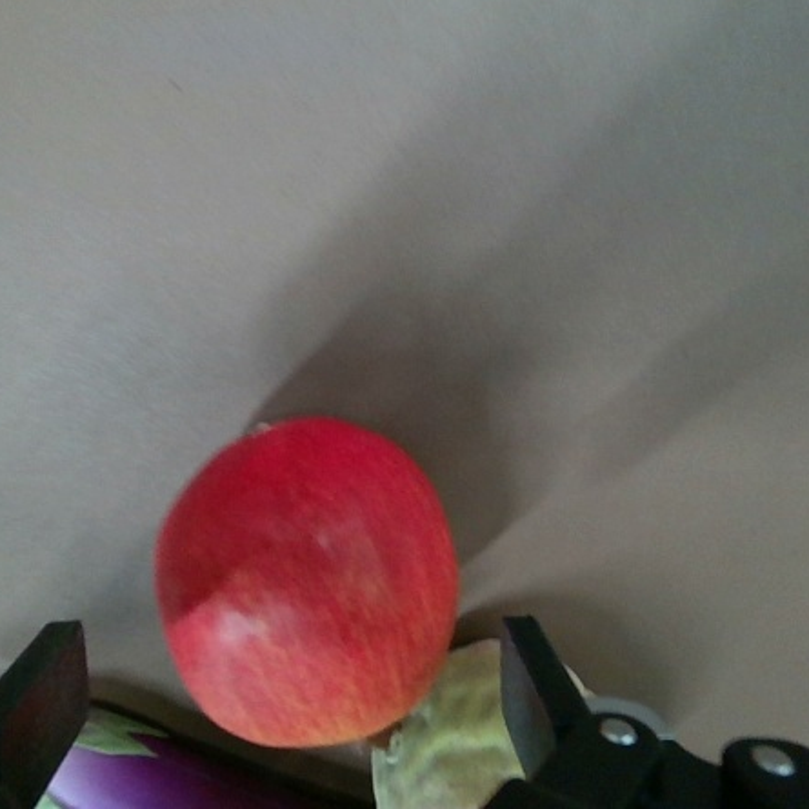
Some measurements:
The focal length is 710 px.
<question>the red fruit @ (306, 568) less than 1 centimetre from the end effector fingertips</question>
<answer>No</answer>
